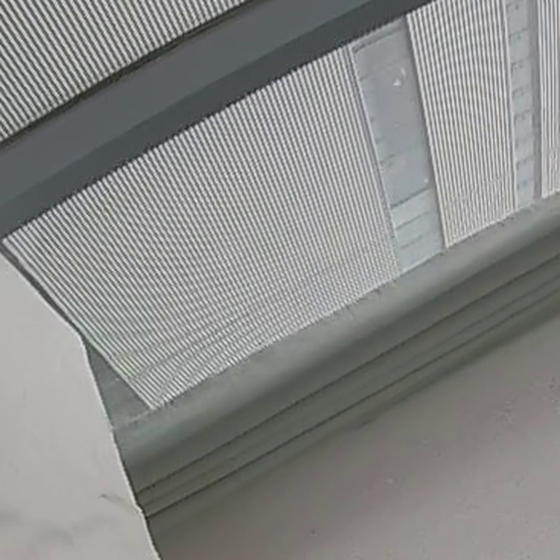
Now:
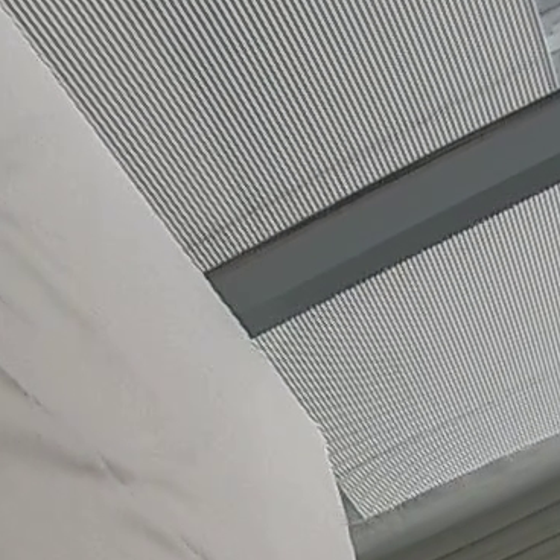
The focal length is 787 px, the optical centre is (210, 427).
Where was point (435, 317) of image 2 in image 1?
[186, 209]
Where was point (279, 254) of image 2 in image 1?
[29, 147]
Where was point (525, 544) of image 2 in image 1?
[299, 431]
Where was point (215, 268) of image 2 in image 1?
out of view
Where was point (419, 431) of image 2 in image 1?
[181, 327]
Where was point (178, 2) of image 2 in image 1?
out of view
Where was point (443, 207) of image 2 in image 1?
[183, 96]
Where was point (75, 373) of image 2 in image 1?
out of view
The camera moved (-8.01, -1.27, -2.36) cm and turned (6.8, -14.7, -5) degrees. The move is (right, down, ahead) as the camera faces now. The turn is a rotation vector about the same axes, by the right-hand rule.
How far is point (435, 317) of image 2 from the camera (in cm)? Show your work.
Match in image 1: (186, 209)
Lens distortion: too large to triangulate
Depth by eye ≈ 158.1 cm
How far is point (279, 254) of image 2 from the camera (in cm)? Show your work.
Match in image 1: (29, 147)
Lens distortion: too large to triangulate
Depth by eye ≈ 150.0 cm
